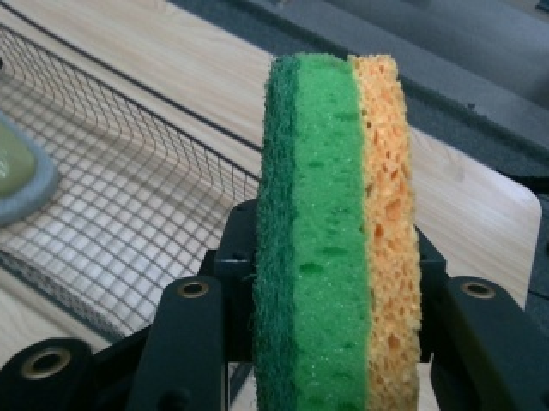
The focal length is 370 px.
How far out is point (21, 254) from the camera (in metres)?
0.302

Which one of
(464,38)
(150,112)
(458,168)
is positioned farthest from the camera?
(464,38)

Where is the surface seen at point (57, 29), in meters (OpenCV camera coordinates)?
(-0.243, -0.197, 0.419)

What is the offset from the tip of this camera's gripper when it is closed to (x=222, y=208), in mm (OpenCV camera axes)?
(-59, -4, 233)

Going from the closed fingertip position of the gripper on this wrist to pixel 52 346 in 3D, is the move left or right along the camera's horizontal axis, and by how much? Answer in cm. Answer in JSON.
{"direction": "left", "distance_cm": 4.7}

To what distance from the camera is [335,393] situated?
0.056m

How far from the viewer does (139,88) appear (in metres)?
0.396

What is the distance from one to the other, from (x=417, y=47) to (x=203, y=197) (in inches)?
54.44

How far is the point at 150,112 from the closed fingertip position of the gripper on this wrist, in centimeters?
24.8

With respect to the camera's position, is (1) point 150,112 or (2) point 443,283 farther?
(1) point 150,112

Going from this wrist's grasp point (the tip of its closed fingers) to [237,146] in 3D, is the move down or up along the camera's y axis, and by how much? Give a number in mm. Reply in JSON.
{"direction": "up", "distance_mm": 66}

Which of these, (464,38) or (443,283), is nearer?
(443,283)

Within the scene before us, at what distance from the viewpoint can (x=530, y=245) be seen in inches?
14.72

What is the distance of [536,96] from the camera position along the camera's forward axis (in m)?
1.389

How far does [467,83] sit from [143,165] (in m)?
1.388

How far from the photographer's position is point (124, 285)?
301 mm

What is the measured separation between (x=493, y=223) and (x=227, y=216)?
0.273m

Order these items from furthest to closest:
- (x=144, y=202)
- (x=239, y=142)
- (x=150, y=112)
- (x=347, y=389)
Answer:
(x=239, y=142) → (x=144, y=202) → (x=150, y=112) → (x=347, y=389)

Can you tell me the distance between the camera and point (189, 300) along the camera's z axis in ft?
0.226

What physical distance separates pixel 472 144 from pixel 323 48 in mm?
618

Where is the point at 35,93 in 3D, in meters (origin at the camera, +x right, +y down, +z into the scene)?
(-0.240, -0.113, 0.376)

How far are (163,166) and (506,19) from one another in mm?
1853

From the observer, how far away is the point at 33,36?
41.1 cm

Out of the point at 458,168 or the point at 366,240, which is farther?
the point at 458,168

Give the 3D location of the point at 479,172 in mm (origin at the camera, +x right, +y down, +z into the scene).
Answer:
(229, -37, 410)

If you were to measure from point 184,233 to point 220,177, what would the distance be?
0.066 m

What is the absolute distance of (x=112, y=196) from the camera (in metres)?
0.336
